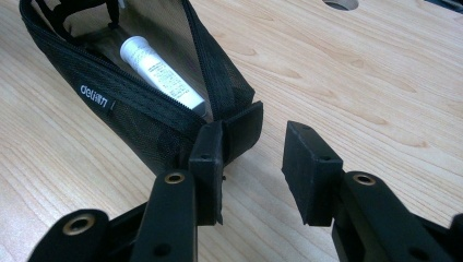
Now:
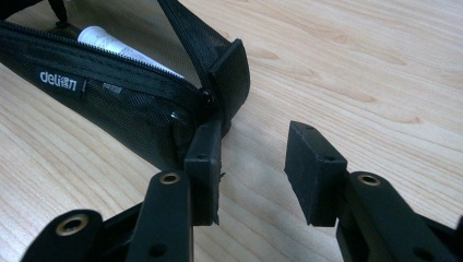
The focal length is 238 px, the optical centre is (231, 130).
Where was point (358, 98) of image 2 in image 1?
[372, 120]
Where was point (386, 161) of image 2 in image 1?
[394, 179]
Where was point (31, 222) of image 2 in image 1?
hidden
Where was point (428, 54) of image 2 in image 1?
[437, 83]
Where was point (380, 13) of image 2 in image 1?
[394, 41]
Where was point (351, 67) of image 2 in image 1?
[366, 90]
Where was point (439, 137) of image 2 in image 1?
[443, 161]
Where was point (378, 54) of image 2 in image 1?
[391, 80]
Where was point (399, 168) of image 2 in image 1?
[406, 187]
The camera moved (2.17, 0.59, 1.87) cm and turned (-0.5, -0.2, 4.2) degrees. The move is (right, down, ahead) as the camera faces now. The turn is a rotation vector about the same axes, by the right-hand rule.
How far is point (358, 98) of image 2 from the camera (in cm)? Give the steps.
Match in image 1: (372, 120)
Lens distortion: small
With the camera's turn undone = (372, 120) rotated by (0.5, 0.2, -4.2) degrees = (372, 108)
Shift in x = 372 - 358 = 14 px
Pixels from centre = 372 - 231 = 141 px
Depth = (focal length * move right - pixels from centre * move ahead) / shift = (238 * 2.17 - 141 * 1.87) / 14 = (516.46 - 263.67) / 14 = 252.79 / 14 = 18.1 cm
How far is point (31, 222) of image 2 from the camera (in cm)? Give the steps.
Match in image 1: hidden, so can't triangulate
Estimated depth ≈ 12.8 cm
